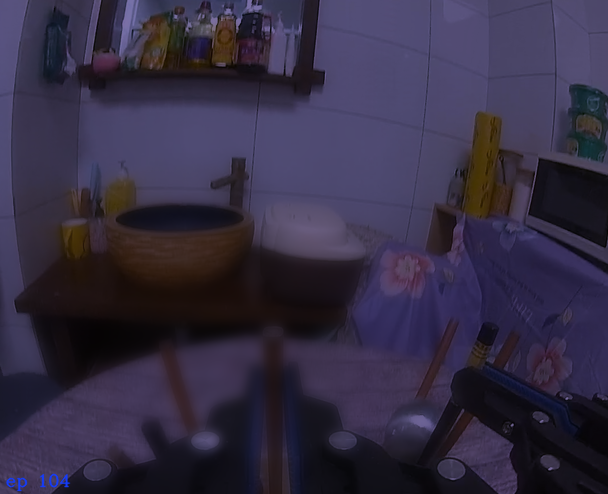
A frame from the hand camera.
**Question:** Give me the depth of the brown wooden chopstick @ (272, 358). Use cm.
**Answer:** Depth: 11.5 centimeters.

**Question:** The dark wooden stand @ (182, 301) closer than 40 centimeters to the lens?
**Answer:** no

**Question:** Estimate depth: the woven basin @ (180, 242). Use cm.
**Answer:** About 69.0 centimeters.

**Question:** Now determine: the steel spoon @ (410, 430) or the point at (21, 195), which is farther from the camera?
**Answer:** Looks like the point at (21, 195).

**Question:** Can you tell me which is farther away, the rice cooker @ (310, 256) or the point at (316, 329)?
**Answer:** The point at (316, 329).

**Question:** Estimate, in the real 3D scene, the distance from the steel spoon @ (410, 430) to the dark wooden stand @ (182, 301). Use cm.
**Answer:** roughly 60.7 centimeters

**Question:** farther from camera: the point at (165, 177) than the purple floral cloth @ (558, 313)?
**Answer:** yes

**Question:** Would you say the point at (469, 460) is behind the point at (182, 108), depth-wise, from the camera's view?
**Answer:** no

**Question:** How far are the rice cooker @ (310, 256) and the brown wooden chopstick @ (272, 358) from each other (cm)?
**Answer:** I'd say 57.9 centimeters.

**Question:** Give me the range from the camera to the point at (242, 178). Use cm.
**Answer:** Its depth is about 102.1 centimeters.

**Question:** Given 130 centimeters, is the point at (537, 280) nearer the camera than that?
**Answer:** yes

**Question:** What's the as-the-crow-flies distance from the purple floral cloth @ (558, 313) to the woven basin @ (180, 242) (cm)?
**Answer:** About 88.3 centimeters apart.

